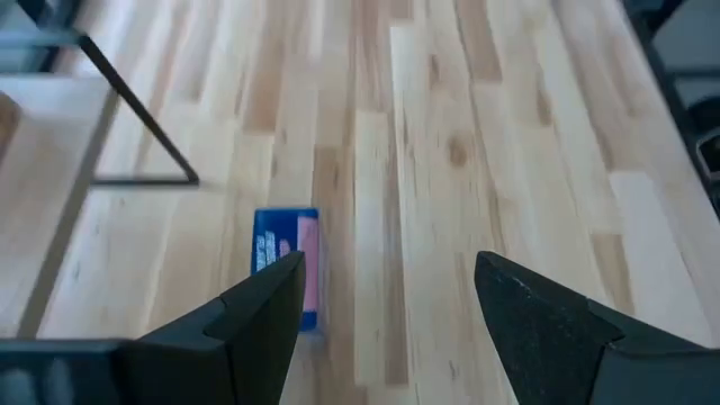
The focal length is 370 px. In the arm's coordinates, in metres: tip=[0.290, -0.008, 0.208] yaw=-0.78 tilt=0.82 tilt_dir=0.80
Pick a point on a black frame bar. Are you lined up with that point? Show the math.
Black frame bar: at (65, 38)
Spot straight below the gripper: (379, 347)
Error right in the image ≈ -0.183 m
Error up in the image ≈ 0.151 m
Image right, in the arm's axes = (cos(yaw), sin(yaw)) = (cos(-0.78), sin(-0.78)) = (0.711, -0.703)
Image up, in the arm's axes = (-sin(yaw), cos(yaw)) = (0.703, 0.711)
Move = error right × image right + error up × image up = -0.183 × (0.711, -0.703) + 0.151 × (0.703, 0.711) = (-0.024, 0.236) m
New position = tip + move = (0.290, -0.008) + (-0.024, 0.236) = (0.266, 0.228) m
Length of the move = √((-0.024)² + 0.236²) = 0.237 m
Lined up (within 0.02 m)? 0.237 ≥ 0.02, so no
